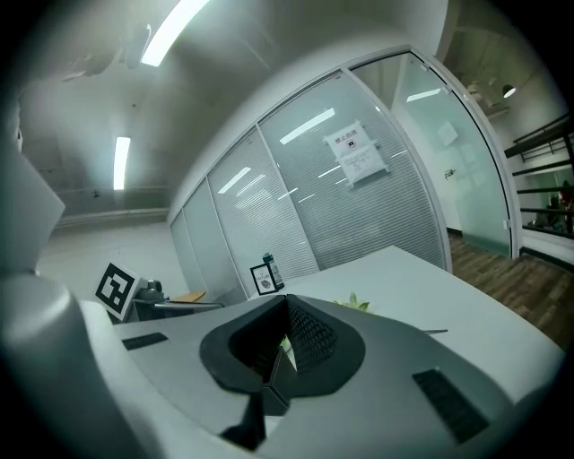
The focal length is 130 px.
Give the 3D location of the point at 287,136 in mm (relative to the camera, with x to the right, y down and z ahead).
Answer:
(3, -917, 1206)

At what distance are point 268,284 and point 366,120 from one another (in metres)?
1.503

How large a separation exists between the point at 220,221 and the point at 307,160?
55.63 inches

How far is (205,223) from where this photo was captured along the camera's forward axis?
199.6cm

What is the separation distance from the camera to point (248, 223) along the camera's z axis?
61.03 inches

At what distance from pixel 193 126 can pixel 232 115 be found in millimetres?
1039

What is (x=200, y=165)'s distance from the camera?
194.0cm

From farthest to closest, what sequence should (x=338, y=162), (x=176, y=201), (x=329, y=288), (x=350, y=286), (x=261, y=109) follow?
(x=176, y=201), (x=261, y=109), (x=338, y=162), (x=329, y=288), (x=350, y=286)

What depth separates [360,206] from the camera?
1.000 m

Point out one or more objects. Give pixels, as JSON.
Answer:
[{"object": "holder", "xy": [268, 388]}]

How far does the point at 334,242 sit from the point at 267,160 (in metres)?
1.072

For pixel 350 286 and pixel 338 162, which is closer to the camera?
pixel 350 286

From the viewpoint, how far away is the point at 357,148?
0.935 m

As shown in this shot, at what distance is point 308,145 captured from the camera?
1.126m

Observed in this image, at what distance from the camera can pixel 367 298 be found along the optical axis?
403mm

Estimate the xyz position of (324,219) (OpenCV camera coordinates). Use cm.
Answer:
(32.1, -7.8, 114.7)

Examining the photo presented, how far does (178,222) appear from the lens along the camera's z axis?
2.583 metres

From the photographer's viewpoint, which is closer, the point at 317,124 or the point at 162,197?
the point at 317,124
